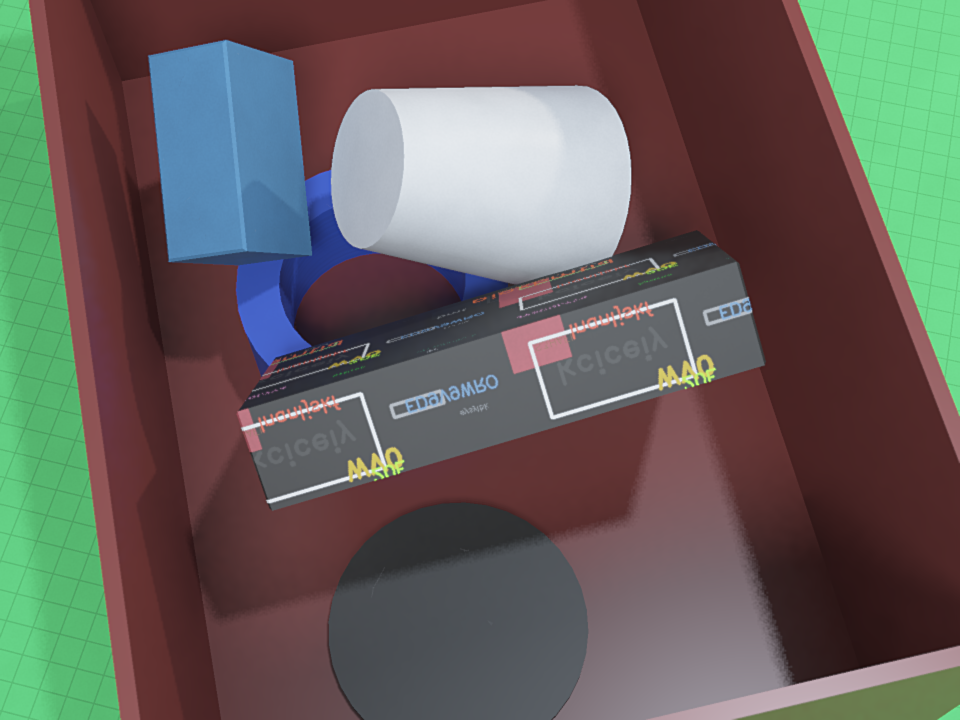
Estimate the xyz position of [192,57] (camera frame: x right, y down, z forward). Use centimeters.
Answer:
(-10.7, -11.2, 55.1)

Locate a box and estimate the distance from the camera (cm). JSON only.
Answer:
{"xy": [499, 368], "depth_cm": 47.8}

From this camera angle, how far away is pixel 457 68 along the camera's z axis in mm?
703

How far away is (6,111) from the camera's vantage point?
69.8 centimetres

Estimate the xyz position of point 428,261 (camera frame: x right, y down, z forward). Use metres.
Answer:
(-0.019, -0.036, 0.548)

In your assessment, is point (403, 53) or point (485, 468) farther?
point (403, 53)

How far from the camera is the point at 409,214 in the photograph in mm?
520

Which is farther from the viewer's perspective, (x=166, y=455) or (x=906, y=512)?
(x=166, y=455)

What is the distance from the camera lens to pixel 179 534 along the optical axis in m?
0.571

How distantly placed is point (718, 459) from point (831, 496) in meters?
0.060

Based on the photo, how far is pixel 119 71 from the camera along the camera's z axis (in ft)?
2.276

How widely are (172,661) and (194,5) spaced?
312 mm

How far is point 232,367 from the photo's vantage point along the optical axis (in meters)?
0.640

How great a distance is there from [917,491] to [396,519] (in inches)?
8.56

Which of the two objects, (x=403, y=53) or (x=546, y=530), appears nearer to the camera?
(x=546, y=530)

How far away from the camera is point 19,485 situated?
0.622m

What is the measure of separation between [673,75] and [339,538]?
261 mm

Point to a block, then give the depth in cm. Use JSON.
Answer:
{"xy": [229, 155], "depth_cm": 54.7}

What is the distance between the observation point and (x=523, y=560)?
0.600 meters
